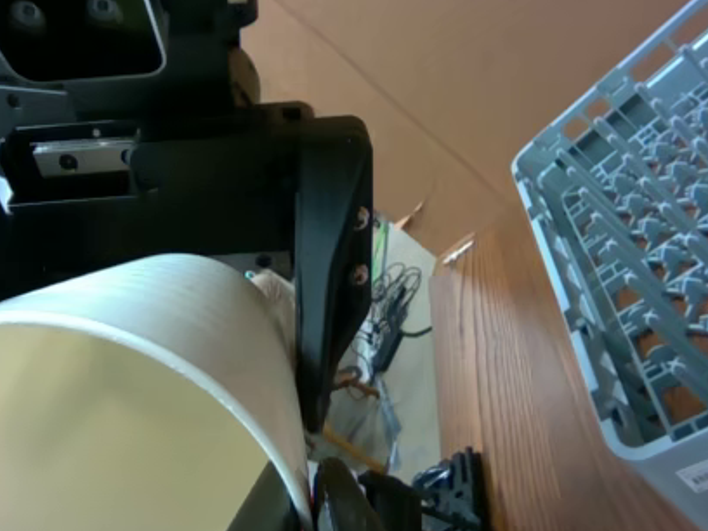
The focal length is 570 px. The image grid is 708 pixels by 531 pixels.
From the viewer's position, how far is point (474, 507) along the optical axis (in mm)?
561

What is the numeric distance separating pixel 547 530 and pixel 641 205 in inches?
14.11

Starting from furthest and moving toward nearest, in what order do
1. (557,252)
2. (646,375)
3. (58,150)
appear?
(557,252) → (646,375) → (58,150)

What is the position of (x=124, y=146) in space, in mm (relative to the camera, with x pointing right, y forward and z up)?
(-70, 166, 36)

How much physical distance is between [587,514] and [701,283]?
226mm

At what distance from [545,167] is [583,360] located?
14.56 inches

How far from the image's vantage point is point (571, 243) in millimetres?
659

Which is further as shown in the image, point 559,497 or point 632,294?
point 632,294

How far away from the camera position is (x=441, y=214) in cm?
91.7

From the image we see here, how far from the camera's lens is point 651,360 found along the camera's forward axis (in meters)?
0.517

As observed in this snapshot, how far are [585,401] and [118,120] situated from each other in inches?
20.90

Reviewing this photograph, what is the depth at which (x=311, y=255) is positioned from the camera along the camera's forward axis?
0.138m

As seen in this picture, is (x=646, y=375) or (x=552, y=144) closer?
(x=646, y=375)

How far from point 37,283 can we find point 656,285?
54.9 cm

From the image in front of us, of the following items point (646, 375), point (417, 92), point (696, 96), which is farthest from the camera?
point (417, 92)

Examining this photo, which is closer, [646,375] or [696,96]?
[646,375]

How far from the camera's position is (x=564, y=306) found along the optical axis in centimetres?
51.6

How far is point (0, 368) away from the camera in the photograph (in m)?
0.106

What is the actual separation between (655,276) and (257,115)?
1.689 ft

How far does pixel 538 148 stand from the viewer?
0.755 meters

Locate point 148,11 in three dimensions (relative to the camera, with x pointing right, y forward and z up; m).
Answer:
(-0.052, 0.139, 0.064)

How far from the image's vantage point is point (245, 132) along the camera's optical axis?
16.1cm

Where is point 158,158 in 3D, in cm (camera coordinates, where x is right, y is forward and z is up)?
(-5.7, 16.2, 3.1)
